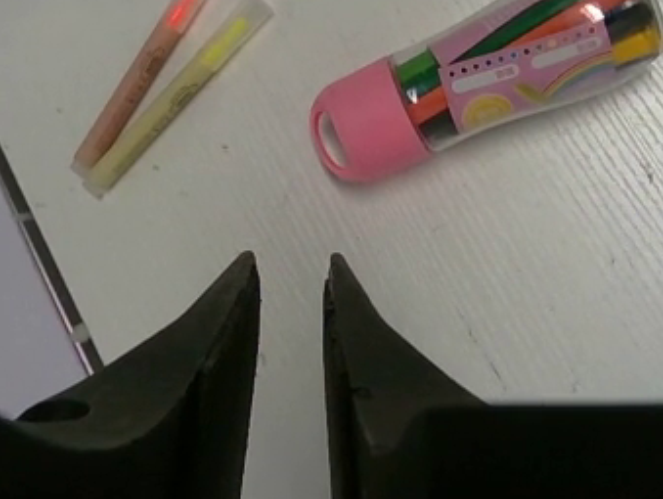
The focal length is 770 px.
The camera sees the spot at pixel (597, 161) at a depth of 302 mm.
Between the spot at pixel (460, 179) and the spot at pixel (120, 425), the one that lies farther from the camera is the spot at pixel (460, 179).
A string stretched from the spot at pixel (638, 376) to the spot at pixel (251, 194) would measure 174 mm.
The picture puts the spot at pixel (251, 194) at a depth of 339 mm.
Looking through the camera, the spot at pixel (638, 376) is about 299 mm away.
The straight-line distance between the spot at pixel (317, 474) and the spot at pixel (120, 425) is 273 mm.
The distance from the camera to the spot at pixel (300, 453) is 334 mm.
